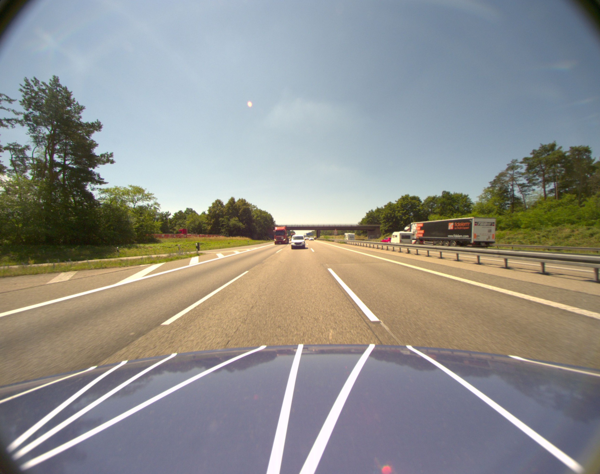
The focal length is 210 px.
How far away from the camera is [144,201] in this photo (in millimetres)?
34232

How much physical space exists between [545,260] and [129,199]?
130 ft

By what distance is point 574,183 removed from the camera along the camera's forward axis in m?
46.1

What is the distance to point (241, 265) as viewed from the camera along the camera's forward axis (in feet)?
41.7

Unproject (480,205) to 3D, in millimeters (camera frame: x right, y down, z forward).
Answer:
(42707, -7961, 50043)

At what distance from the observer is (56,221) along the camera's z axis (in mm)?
22998

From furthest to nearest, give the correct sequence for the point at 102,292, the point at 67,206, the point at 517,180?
the point at 517,180 → the point at 67,206 → the point at 102,292

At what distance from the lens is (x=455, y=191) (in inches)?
3114

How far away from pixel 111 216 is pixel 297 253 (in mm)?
26456

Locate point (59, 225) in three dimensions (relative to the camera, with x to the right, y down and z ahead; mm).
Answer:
(-26104, -1492, 22762)

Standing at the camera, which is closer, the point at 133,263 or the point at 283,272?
the point at 283,272

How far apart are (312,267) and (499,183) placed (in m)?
64.0

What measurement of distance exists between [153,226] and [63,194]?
14780mm

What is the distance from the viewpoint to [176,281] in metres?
8.20

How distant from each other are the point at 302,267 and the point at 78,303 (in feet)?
26.5

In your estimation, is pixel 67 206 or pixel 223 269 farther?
pixel 67 206

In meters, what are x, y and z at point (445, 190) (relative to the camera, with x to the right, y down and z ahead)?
(52.57, -17.63, 76.48)

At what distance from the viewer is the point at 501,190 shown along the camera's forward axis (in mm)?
48874

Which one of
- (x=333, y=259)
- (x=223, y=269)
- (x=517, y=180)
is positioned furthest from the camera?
(x=517, y=180)

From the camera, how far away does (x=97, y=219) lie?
90.0ft

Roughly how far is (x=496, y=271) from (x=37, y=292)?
1664 centimetres

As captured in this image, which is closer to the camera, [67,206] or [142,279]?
[142,279]

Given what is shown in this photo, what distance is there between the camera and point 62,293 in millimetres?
6849
